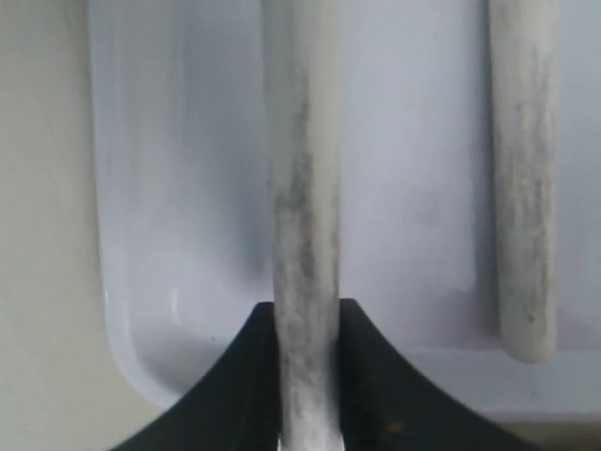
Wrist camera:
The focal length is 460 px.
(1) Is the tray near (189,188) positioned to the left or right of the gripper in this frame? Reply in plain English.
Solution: From the hand's current position, the tray near (189,188) is to the left.
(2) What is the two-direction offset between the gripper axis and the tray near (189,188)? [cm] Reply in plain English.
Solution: In the gripper's frame, pointing the fingers straight at the tray near (189,188) calls for a shift of 3.0 cm left and 3.6 cm up.
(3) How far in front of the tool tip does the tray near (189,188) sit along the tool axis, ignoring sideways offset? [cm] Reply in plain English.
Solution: Ignoring sideways offset, the tray near (189,188) is ahead of the fingertips along the gripper's pointing direction by 1.6 cm.
